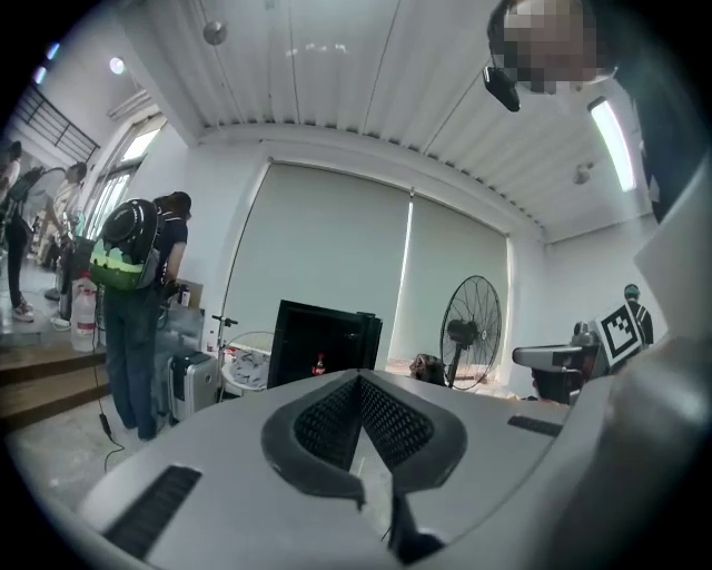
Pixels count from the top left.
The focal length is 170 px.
Question: What is the distance between the camera and the spot at (243, 155), in cm?
Answer: 143 cm

Question: Say the depth of the spot at (435, 357). Answer in cm.
Answer: 163 cm

Question: Is the separation between the spot at (412, 224) and the camera under 110 cm? (yes/no)
Answer: No

Question: Depth estimate for the spot at (493, 176), please. Answer in cm.
Answer: 158 cm

Question: Is the spot at (462, 264) or the spot at (254, 354) the nearer one?
Answer: The spot at (254, 354)

